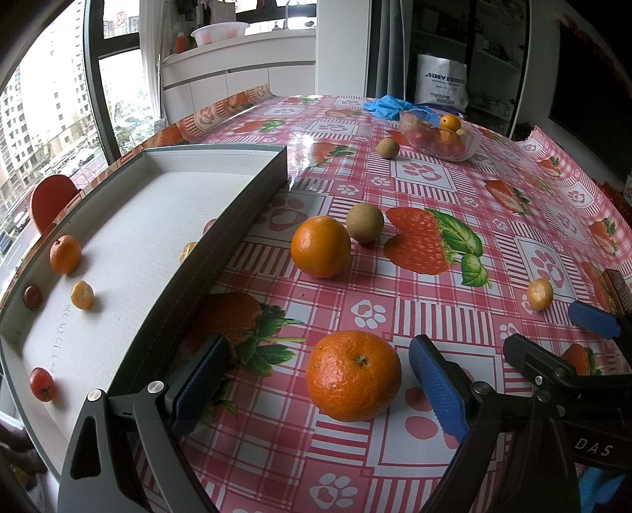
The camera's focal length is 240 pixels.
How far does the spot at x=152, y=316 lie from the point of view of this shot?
Approximately 89 mm
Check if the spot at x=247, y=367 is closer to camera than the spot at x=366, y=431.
No
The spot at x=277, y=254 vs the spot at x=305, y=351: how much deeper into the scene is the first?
Approximately 43 mm
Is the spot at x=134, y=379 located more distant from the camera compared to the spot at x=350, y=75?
No
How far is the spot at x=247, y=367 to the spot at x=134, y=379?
Approximately 58 mm
